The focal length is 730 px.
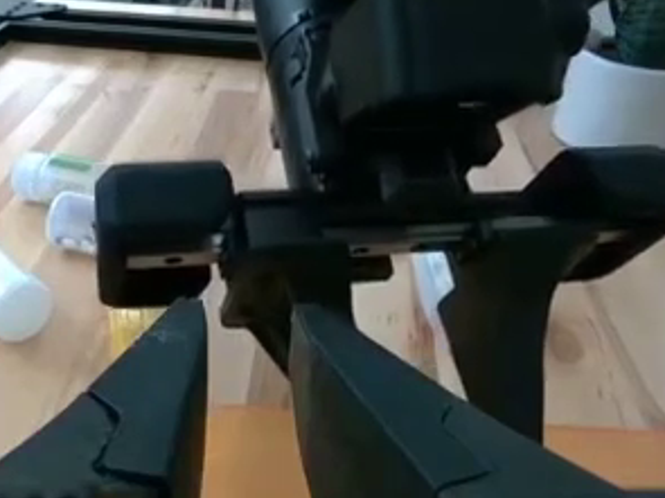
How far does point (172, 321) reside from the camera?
3.89 inches

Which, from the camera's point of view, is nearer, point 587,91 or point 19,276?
point 19,276

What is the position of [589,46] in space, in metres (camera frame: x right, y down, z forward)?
(0.208, -0.169, 0.646)

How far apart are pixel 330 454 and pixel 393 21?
130mm

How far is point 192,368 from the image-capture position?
8.5 centimetres

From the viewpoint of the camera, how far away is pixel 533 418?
0.789 feet

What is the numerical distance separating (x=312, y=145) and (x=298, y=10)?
51mm

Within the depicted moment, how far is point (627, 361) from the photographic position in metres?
0.408

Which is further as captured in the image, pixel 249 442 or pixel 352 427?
pixel 249 442

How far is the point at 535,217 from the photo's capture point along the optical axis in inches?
9.90

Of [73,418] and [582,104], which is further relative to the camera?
[582,104]

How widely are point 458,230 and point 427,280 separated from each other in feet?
0.687

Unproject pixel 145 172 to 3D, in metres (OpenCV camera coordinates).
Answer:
(-0.056, -0.023, 0.214)

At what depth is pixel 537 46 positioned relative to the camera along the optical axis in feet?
0.657

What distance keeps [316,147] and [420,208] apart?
0.122ft

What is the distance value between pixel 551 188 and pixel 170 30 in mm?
644

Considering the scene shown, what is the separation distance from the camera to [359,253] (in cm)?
24.1

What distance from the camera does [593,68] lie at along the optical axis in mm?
614

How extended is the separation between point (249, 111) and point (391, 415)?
601mm

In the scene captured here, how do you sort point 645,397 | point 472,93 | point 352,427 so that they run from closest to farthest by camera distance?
point 352,427, point 472,93, point 645,397

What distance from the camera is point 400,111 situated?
0.661 ft

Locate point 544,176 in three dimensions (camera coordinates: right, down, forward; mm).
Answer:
(68, -24, 257)

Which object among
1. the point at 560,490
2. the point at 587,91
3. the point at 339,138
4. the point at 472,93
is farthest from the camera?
the point at 587,91
